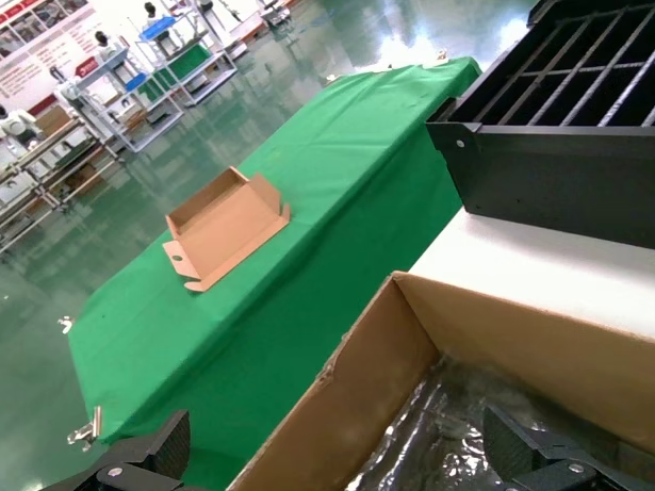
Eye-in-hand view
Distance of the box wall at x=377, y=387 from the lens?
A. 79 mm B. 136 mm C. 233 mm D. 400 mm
D

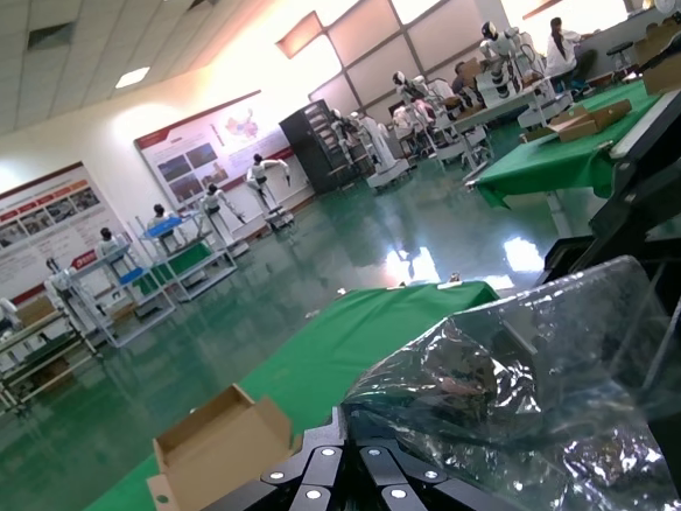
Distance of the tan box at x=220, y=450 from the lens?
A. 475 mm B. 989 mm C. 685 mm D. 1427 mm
B

